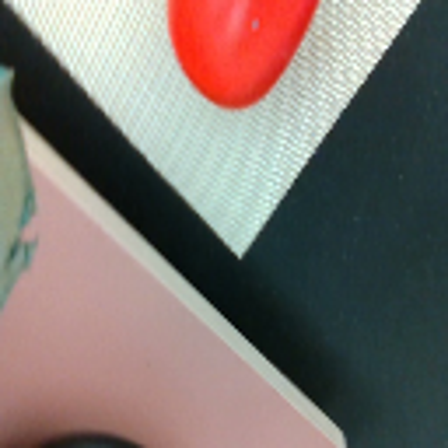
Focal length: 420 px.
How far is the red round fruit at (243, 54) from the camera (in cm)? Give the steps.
Real span ≈ 3.8 cm
Endpoints: (176, 54), (292, 54)
Span in pixels = 292 − 176 = 116 px
Depth = focal length × real span ÷ span in pixels = 420 × 3.8 ÷ 116 = 13.8 cm
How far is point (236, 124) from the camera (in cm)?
18.1
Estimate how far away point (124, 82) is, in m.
0.18
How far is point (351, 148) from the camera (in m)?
0.18
